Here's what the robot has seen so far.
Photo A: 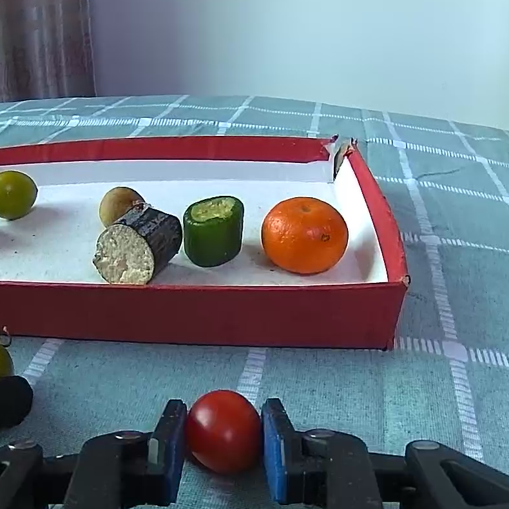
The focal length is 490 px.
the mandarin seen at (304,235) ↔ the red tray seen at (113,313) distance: 0.101 m
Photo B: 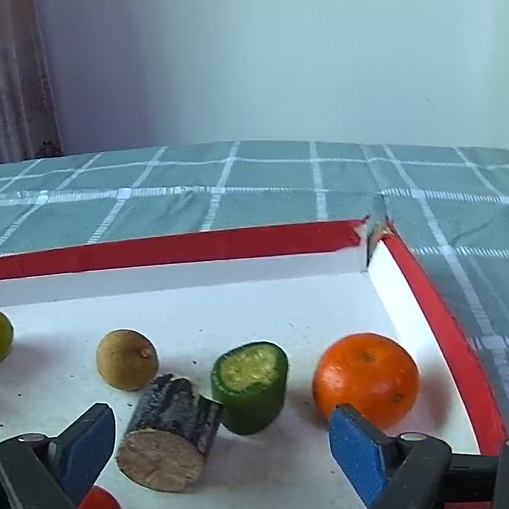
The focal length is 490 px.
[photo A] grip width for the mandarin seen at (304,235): 0.045 m
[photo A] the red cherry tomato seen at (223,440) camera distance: 0.130 m
